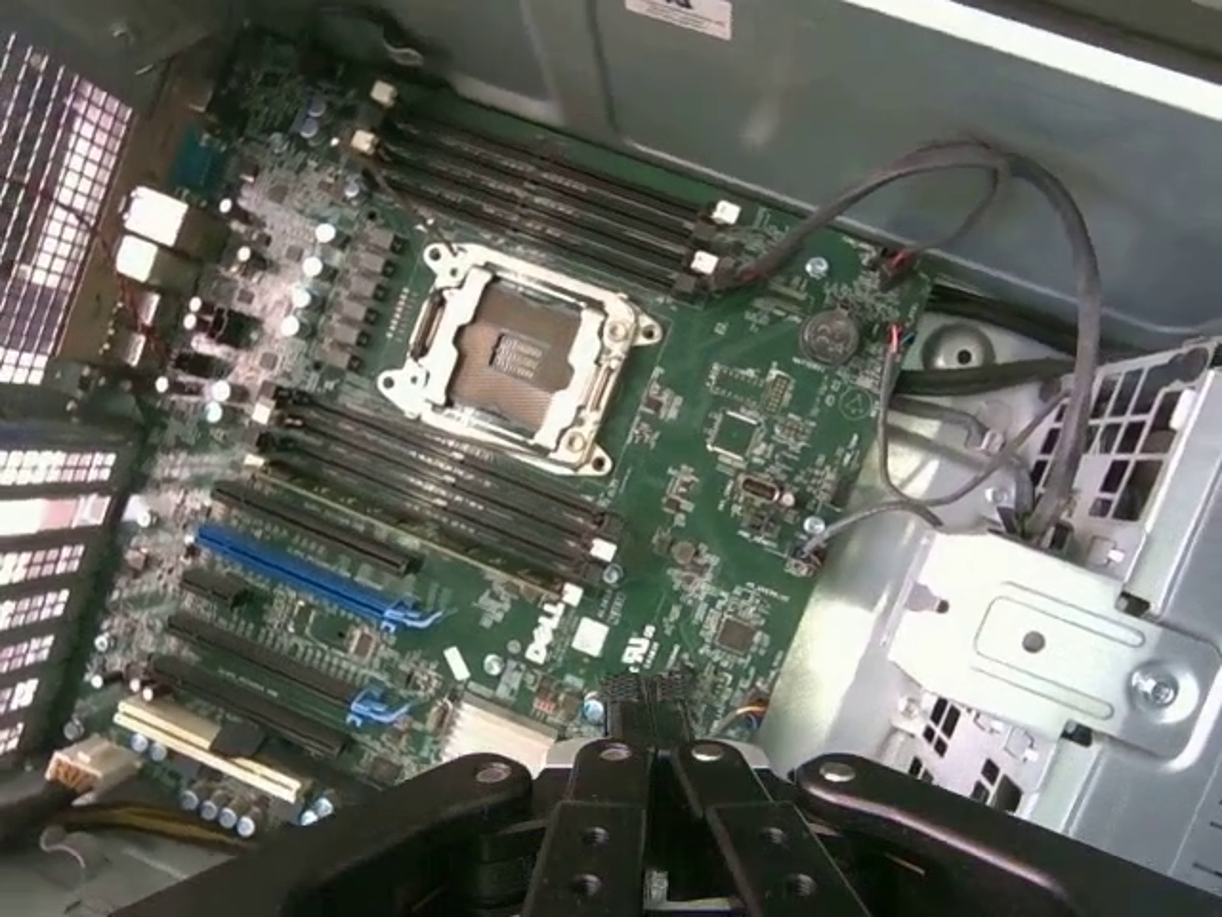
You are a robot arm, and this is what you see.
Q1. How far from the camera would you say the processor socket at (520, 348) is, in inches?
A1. It's about 12.0 in away.

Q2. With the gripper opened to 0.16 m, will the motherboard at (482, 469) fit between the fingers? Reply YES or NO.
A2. NO

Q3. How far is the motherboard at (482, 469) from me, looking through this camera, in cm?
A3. 30.4 cm from the camera.

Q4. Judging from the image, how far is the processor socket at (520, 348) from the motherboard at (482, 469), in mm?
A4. Approximately 51 mm.

